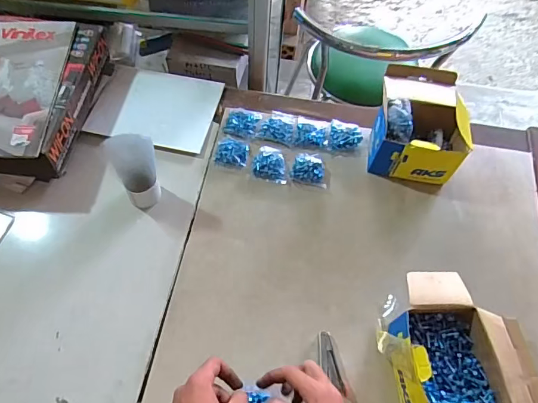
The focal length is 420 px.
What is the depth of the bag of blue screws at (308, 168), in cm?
78.7
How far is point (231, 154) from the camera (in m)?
0.804
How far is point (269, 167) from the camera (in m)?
0.783
